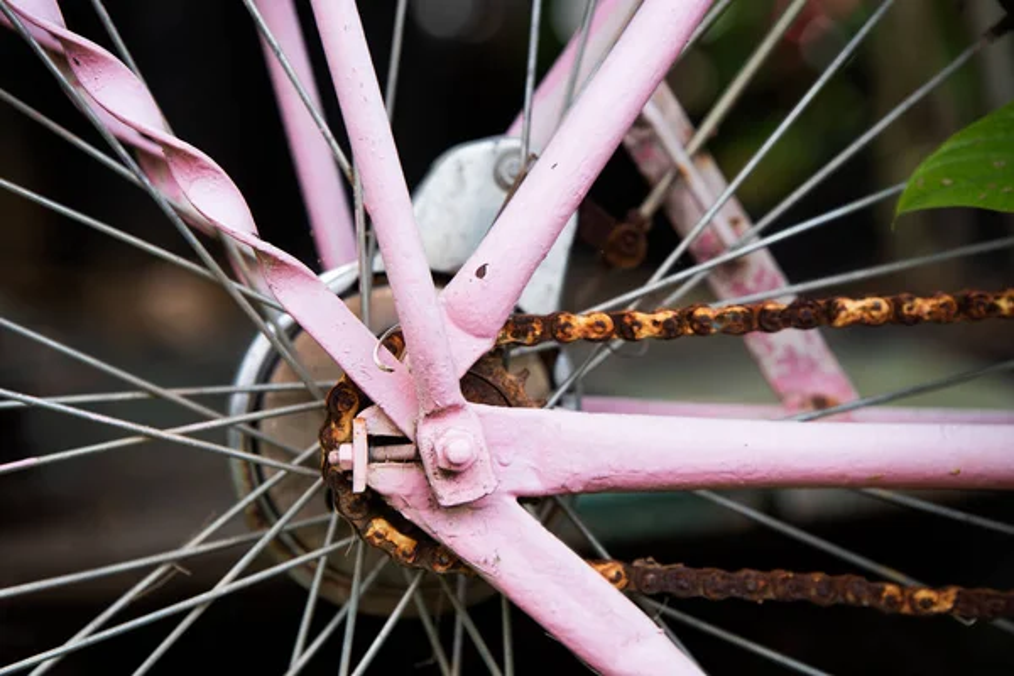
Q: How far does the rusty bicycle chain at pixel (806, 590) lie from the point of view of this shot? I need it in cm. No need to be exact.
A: 63
